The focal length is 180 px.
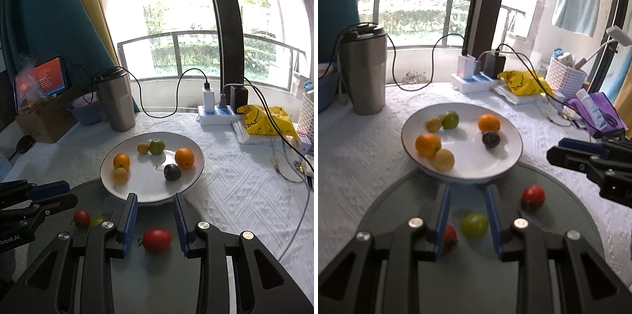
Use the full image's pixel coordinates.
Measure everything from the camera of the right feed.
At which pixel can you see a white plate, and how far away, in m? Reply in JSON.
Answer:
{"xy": [504, 167], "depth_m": 0.224}

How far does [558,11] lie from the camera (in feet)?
3.548

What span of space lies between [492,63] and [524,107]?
0.142m

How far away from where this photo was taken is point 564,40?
4.769 feet

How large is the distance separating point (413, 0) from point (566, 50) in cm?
176.6

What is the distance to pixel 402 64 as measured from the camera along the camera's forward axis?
1.475 m

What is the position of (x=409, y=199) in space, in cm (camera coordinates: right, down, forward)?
(-7.7, 5.1, 19.4)

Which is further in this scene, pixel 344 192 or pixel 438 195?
pixel 344 192

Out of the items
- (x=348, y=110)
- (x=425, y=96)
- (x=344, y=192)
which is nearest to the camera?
(x=344, y=192)

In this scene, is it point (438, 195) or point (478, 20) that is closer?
point (438, 195)

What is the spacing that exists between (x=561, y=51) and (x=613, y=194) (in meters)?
0.507

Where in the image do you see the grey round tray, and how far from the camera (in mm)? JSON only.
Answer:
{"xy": [410, 191], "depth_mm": 201}

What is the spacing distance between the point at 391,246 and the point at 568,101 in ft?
1.711

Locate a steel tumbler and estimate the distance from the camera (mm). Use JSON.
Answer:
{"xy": [364, 68], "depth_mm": 220}

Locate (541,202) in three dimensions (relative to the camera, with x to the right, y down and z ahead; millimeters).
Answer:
(83, 57, 200)

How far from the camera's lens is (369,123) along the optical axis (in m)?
0.271

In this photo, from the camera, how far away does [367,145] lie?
237 mm

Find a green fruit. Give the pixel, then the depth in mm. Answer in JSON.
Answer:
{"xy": [474, 224], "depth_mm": 165}

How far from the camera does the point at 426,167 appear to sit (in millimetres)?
189

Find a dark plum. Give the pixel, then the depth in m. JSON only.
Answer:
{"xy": [491, 140], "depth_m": 0.256}

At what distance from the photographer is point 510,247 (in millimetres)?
66

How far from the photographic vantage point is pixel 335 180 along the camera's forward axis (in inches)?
7.02
